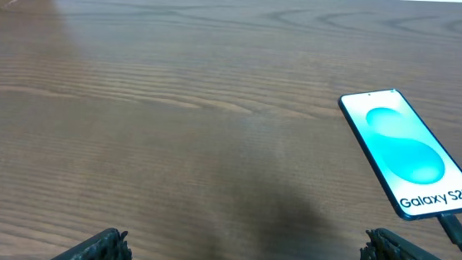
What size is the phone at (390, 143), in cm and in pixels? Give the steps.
Real size: about 15.6 cm
Opposite edges: (351, 94), (446, 212)
Size in pixels = sqrt((446 - 351)^2 + (212 - 94)^2) = 151 px
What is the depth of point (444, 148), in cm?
26.1
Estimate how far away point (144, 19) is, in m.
0.47
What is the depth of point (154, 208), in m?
0.24
